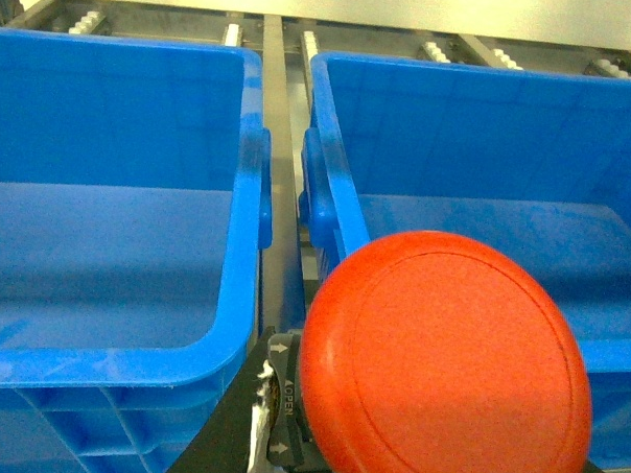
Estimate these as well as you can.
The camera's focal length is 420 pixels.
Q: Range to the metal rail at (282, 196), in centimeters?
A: 46.0cm
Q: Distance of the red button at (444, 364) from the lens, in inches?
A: 2.2in
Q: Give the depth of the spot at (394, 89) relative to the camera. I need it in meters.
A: 0.410m
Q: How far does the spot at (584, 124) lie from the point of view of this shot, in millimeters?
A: 457mm
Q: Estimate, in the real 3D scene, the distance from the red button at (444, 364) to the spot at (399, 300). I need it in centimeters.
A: 1.4cm
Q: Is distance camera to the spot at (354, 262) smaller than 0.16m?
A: yes
